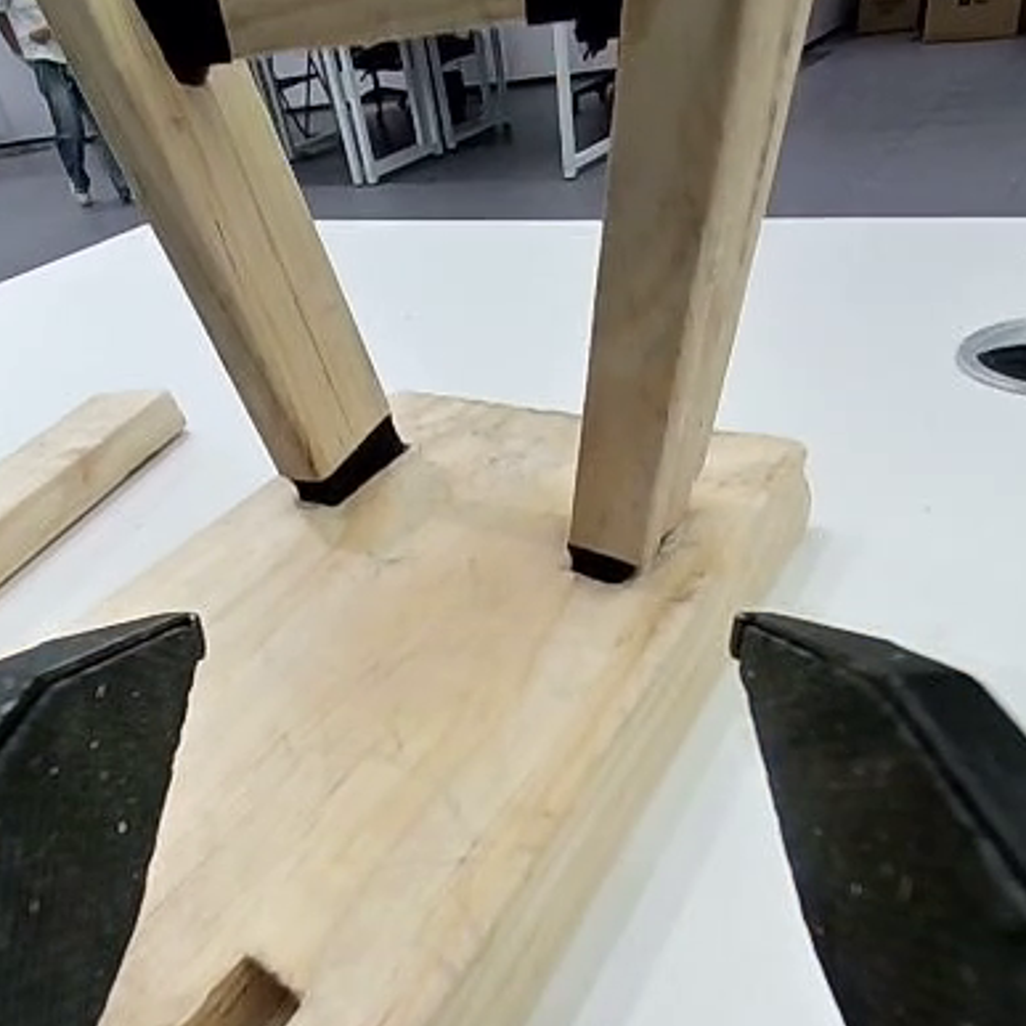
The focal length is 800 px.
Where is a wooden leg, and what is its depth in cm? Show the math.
Pixel: (200, 147)
Opposite edges: (146, 208), (276, 143)
Size in pixels = sqrt((276 - 146)^2 + (208 - 143)^2) = 145 px
True size ≈ 3.8 cm
Distance = focal length * true size / size in pixels = 800 * 3.8 / 145 = 21.0 cm
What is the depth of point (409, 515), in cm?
22.1
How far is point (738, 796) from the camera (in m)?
0.168
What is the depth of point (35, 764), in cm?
6.6
